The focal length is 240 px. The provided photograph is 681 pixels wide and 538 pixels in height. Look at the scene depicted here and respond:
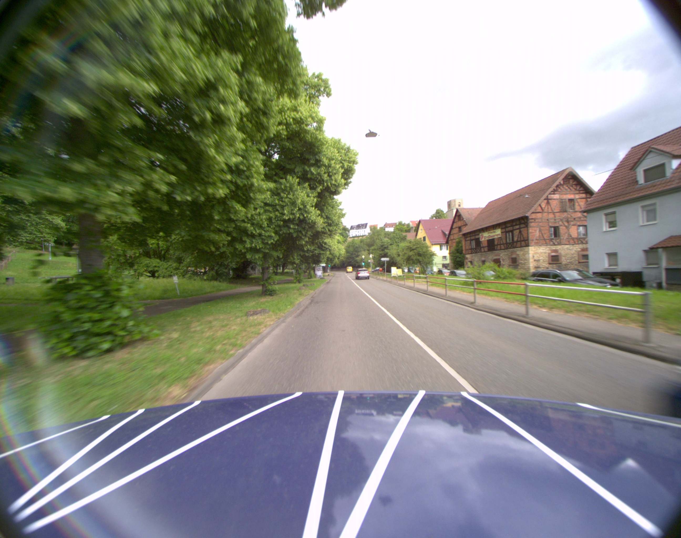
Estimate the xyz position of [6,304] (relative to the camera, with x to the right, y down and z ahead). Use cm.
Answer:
(-2066, 199, 1472)

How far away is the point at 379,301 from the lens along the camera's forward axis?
1198 centimetres

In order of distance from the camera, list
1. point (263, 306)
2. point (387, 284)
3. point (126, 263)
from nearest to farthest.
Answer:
point (126, 263) → point (263, 306) → point (387, 284)

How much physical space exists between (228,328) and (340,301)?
690cm

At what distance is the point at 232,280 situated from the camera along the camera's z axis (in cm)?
2808

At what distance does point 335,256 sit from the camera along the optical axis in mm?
51936

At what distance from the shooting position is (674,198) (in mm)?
13756

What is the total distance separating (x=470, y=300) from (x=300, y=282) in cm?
1994

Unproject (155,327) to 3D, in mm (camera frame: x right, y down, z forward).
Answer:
(-5540, 1670, 7123)

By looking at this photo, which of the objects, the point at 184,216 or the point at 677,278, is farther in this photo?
the point at 677,278

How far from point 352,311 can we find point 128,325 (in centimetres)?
670

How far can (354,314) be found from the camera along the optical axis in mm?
8793

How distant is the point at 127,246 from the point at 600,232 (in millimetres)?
27859

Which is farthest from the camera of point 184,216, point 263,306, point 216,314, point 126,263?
point 263,306

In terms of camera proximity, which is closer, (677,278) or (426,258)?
(677,278)

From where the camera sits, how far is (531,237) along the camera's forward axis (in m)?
25.1

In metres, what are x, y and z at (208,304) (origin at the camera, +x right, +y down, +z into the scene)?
(-7.10, 1.75, 12.72)

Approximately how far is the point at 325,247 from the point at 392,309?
683 inches

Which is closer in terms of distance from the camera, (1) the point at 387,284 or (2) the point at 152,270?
(1) the point at 387,284

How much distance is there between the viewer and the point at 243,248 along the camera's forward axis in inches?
412

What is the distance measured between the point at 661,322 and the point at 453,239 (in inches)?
1621

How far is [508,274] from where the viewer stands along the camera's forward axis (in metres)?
16.7

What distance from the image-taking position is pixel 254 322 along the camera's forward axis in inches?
280
